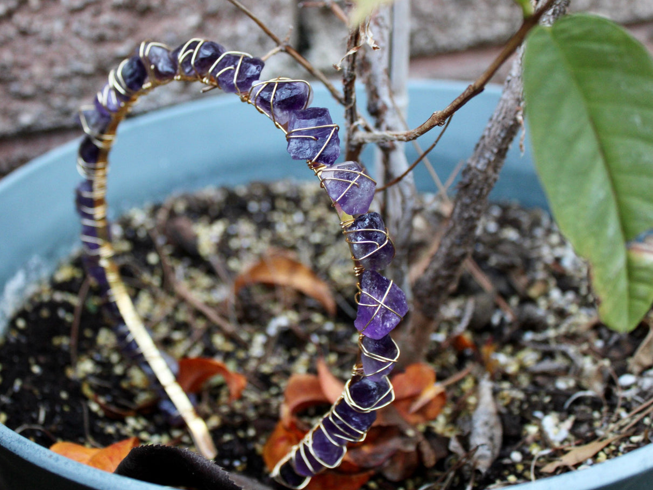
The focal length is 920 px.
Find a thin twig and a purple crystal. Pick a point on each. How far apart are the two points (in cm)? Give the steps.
Thin twig: at (350, 93), depth ≈ 30.1 cm
Purple crystal: at (378, 305), depth ≈ 28.1 cm
Difference across the image ≈ 6.8 cm
Depth difference = 30.1 - 28.1 = 2.0 cm
Straight-line distance = √(difference across the image² + depth difference²) = √(6.8² + 2.0²) = 7.1 cm
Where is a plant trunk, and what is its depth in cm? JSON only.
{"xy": [392, 118], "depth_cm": 34.2}
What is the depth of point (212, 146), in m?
0.494
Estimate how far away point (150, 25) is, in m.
0.502
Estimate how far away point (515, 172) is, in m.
0.478
